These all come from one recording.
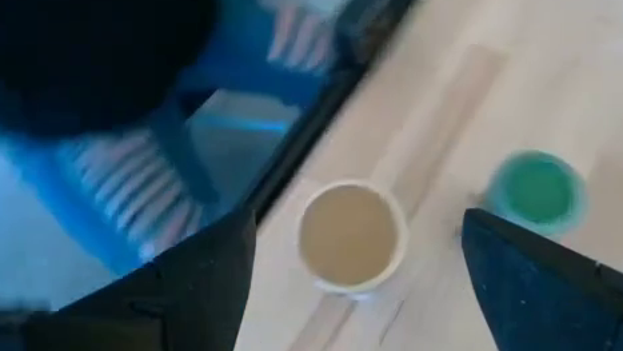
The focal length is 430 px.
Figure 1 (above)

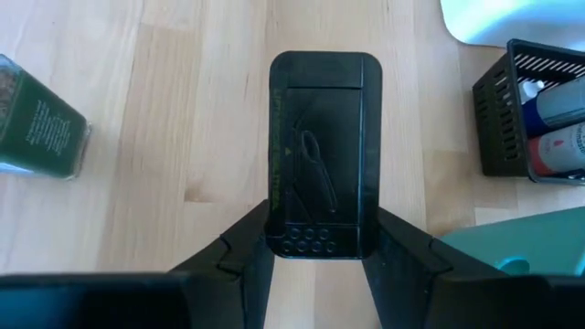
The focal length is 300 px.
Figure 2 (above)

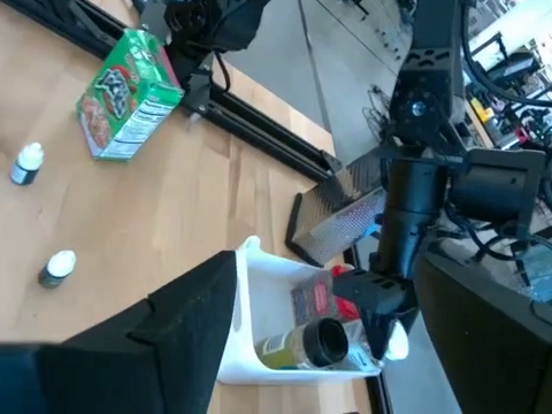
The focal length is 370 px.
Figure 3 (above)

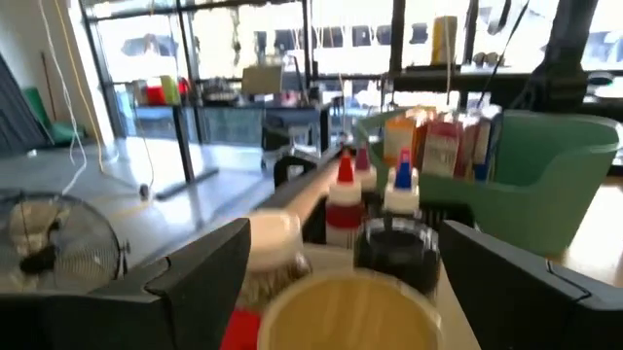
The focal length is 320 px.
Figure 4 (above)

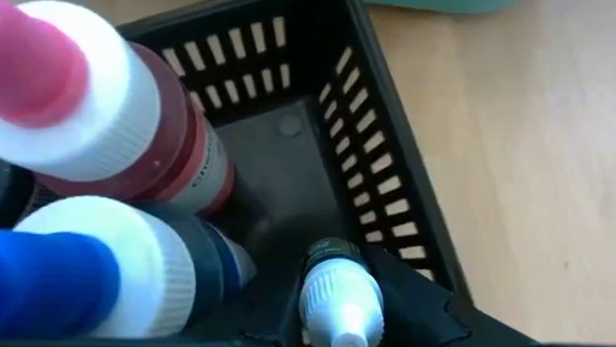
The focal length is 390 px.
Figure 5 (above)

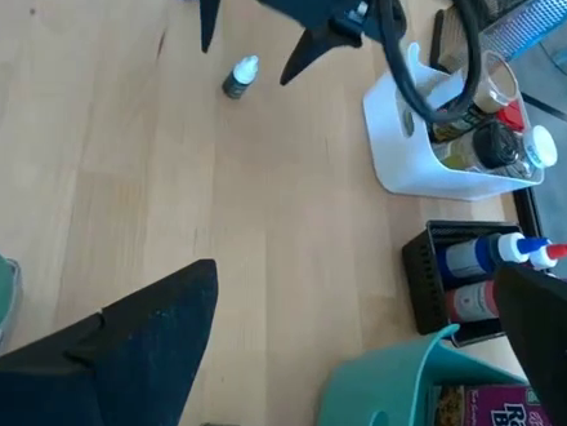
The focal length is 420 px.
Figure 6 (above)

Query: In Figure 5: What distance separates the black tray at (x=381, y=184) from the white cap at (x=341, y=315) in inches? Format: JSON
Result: {"result_in": 2.5}
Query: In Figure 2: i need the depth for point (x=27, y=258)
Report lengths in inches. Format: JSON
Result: {"result_in": 6.9}
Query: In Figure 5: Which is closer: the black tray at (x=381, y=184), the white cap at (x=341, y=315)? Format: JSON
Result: {"result": "white cap"}
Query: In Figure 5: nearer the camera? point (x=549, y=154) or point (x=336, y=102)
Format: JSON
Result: {"result": "point (x=336, y=102)"}
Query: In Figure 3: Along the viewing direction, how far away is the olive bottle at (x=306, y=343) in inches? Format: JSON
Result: {"result_in": 14.2}
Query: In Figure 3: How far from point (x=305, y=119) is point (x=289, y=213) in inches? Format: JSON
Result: {"result_in": 11.3}
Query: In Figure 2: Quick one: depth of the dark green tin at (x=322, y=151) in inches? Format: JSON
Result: {"result_in": 3.1}
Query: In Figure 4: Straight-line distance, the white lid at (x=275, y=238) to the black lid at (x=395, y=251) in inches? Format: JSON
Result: {"result_in": 2.4}
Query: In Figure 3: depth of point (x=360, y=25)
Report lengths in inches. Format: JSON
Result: {"result_in": 202.9}
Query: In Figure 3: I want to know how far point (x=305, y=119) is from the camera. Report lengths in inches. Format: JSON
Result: {"result_in": 31.6}
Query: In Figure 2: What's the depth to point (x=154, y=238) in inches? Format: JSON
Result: {"result_in": 7.6}
